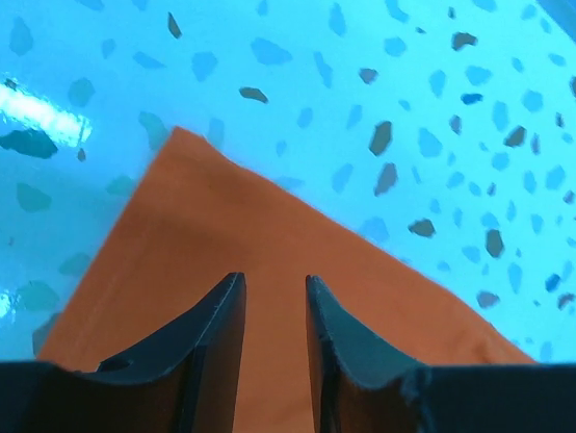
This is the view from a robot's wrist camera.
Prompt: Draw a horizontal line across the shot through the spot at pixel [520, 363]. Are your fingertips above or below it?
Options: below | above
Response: above

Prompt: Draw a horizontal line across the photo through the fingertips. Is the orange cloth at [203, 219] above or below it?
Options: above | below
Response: above

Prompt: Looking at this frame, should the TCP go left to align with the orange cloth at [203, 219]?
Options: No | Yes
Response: Yes

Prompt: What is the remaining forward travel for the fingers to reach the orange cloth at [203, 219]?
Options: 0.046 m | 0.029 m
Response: 0.046 m

